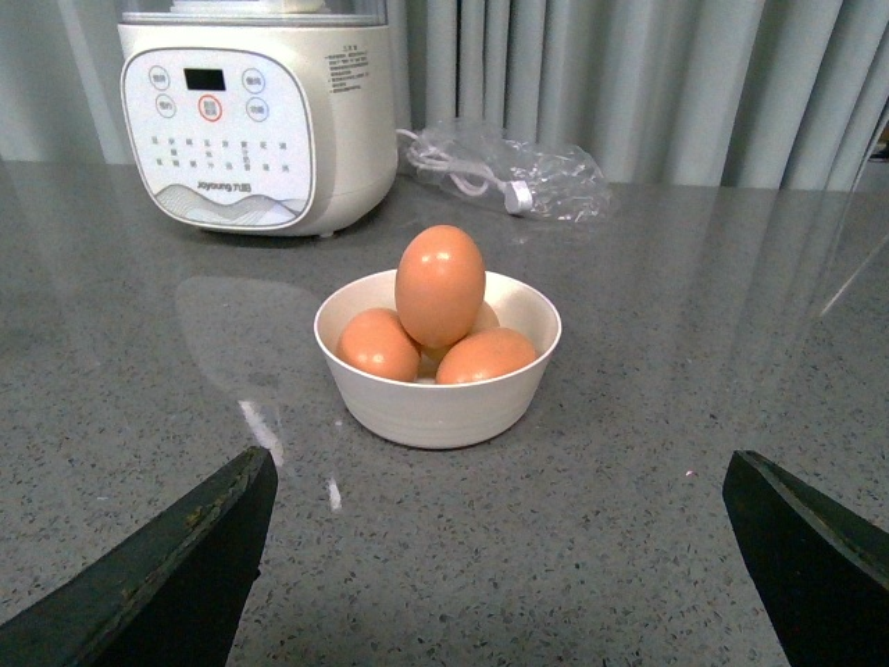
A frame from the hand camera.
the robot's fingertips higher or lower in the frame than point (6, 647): higher
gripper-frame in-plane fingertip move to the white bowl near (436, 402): 0.5 inches to the left; 2.7 inches down
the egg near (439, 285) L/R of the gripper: left
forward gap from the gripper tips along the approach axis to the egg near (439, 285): 6.1 inches
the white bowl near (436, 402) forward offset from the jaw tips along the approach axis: 4.4 inches
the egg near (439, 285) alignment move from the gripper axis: 0.4 inches to the left; 1.4 inches down
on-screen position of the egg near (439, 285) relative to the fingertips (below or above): above
